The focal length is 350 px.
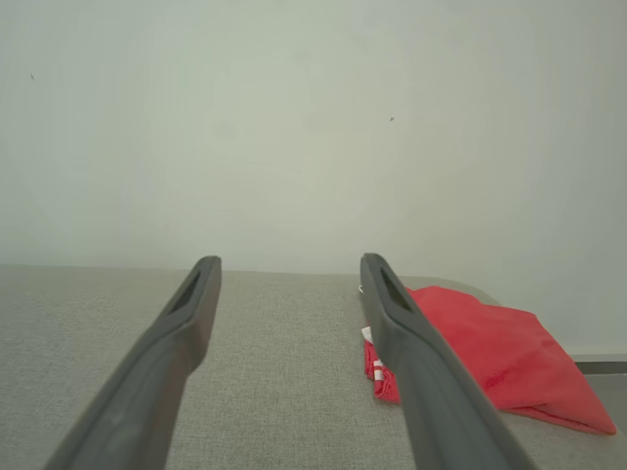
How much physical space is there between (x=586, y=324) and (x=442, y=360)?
89.4 cm

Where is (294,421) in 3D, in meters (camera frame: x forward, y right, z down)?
(0.258, -0.015, 0.141)

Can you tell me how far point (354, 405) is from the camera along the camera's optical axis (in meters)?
0.277

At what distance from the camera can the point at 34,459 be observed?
0.692 ft

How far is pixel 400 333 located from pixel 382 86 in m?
0.562

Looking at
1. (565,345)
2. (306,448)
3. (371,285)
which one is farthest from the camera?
(565,345)

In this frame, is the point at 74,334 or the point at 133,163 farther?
the point at 133,163

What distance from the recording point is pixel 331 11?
533mm

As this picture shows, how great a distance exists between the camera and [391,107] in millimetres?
585

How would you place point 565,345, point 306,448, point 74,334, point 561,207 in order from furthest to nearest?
point 565,345 → point 561,207 → point 74,334 → point 306,448

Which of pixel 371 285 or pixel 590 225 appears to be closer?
pixel 371 285

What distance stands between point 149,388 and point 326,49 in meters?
0.580

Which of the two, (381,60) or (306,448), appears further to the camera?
(381,60)

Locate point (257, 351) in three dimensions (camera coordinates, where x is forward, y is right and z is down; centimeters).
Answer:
(32.5, -5.3, 11.0)

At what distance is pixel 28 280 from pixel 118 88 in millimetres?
320

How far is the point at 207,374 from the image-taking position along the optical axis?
0.292 meters

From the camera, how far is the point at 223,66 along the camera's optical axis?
1.804ft

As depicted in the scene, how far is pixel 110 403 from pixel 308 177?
57.0 centimetres

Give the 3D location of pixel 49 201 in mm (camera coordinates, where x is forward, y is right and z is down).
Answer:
(606, -469, -60)

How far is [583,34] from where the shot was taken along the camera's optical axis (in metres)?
0.563

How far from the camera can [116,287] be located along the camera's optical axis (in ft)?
1.359

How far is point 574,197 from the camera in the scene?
0.652 m

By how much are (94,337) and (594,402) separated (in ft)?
1.482
